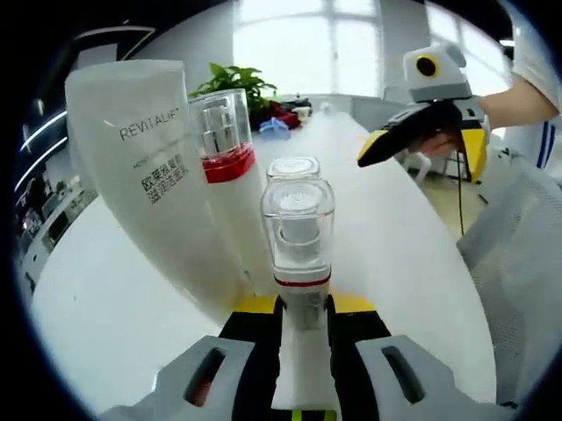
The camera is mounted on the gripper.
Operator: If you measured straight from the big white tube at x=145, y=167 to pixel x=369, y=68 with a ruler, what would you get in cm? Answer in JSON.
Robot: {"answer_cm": 232}
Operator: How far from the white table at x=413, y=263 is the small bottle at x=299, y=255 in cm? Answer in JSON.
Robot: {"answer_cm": 17}
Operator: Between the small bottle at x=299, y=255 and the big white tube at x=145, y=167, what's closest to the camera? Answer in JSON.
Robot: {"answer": "big white tube"}
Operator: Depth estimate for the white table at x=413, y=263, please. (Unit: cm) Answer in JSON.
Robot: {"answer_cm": 18}
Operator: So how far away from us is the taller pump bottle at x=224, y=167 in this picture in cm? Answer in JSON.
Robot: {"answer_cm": 9}
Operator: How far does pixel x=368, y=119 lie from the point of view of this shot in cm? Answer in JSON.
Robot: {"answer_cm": 130}
